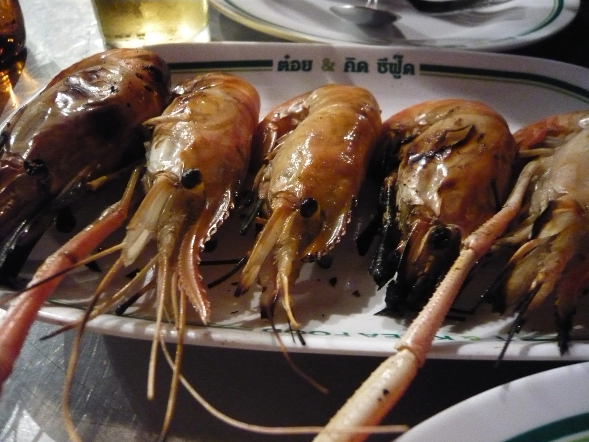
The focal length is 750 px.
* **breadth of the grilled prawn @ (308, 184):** 5.5 centimetres.
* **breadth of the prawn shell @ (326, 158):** 4.6 centimetres.
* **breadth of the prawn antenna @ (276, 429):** 0.2 centimetres.
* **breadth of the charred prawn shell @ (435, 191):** 5.8 centimetres.
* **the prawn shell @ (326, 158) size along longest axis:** 8.7 centimetres.
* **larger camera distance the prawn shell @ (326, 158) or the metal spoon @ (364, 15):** The metal spoon.
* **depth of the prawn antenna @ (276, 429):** 26.6 centimetres.
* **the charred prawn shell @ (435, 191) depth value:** 35.2 centimetres.
